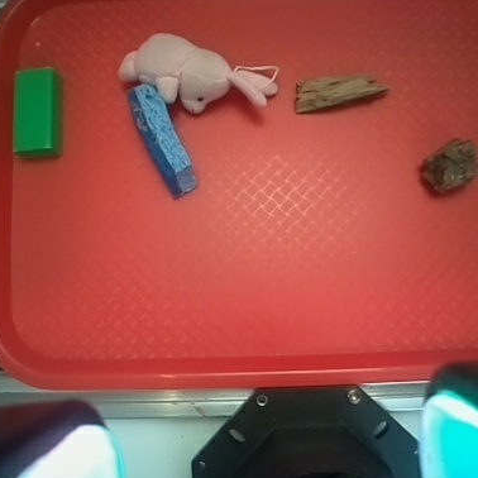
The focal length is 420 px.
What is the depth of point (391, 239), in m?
0.307
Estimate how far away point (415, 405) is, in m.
0.300
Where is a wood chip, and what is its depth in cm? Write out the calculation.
Location: (339, 94)
Edges: (296, 98), (379, 84)
Size in the image = sqrt((379 - 296)**2 + (98 - 84)**2) = 84 px
Actual size ~ 6.4 cm
Depth = focal length * actual size / size in the image = 420 * 6.4 / 84 = 32.0 cm
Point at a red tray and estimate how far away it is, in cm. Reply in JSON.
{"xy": [269, 286], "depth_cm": 30.4}
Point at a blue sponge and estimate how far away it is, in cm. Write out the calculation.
Location: (161, 140)
Edges: (138, 86), (185, 193)
Size in the image = sqrt((185 - 138)**2 + (193 - 86)**2) = 117 px
Actual size ~ 8.3 cm
Depth = focal length * actual size / size in the image = 420 * 8.3 / 117 = 29.8 cm
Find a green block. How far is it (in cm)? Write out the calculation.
Location: (39, 111)
Edges: (13, 112), (61, 112)
Size in the image = 61 - 13 = 48 px
Actual size ~ 3.6 cm
Depth = focal length * actual size / size in the image = 420 * 3.6 / 48 = 31.5 cm
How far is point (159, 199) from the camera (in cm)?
30.7
